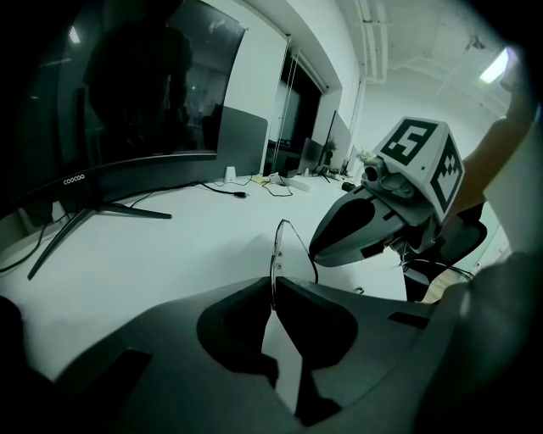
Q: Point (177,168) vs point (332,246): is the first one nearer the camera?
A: No
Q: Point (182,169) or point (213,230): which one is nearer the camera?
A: Point (213,230), by the look of it.
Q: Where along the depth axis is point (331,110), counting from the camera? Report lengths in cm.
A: About 117.4 centimeters from the camera.
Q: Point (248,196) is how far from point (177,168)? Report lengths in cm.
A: Around 23.0 centimeters.
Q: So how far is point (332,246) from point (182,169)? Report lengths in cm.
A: Straight line: 42.5 centimeters.
